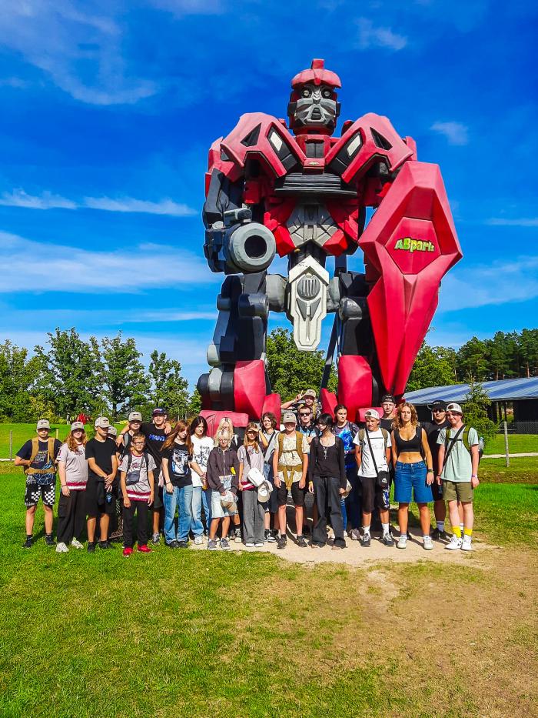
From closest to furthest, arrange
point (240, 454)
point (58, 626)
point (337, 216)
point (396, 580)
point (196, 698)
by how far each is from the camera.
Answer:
point (196, 698)
point (58, 626)
point (396, 580)
point (240, 454)
point (337, 216)

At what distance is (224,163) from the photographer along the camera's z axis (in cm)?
876

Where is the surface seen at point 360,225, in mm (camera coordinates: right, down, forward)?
(1475, -2153, 8898)

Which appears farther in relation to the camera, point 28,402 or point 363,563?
point 28,402

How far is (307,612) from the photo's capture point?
4348mm

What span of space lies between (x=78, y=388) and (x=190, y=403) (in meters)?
6.57

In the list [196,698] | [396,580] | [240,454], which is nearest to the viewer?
[196,698]

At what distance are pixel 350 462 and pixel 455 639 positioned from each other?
286cm

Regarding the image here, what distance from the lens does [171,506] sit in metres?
6.08

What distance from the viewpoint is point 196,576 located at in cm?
512

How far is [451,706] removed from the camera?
9.87 feet

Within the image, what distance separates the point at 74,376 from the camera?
65.8 ft

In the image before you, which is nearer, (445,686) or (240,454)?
(445,686)

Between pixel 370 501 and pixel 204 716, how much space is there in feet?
11.9

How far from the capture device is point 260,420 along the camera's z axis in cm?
723

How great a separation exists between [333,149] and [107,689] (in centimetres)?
735

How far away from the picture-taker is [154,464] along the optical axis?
19.8ft

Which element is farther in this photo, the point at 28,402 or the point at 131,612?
the point at 28,402

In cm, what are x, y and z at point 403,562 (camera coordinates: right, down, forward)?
(137, 207, 559)

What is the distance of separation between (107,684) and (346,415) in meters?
4.17

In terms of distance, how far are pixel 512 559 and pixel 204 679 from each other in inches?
151

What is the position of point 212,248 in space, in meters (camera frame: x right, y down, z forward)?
(-0.91, -1.76, 8.80)

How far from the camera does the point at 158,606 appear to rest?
173 inches
